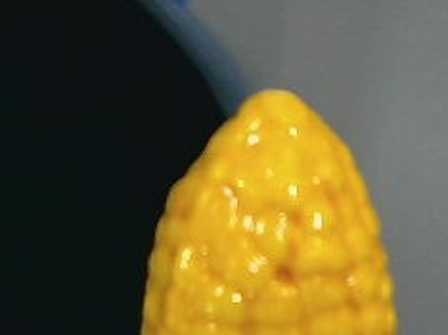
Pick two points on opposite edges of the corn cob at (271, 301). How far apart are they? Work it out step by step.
Real size ≈ 3.8 cm
Edges: (144, 301), (393, 301)
Size in pixels = 393 − 144 = 249 px
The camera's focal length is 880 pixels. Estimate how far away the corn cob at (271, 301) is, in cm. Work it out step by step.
Depth = focal length × real size ÷ size in pixels = 880 × 3.8 ÷ 249 = 13.4 cm
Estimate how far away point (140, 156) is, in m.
0.279
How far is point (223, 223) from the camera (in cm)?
13.1
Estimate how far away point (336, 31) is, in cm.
28.2
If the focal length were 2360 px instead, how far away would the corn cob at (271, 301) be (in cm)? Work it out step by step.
Depth = focal length × real size ÷ size in pixels = 2360 × 3.8 ÷ 249 = 36.0 cm
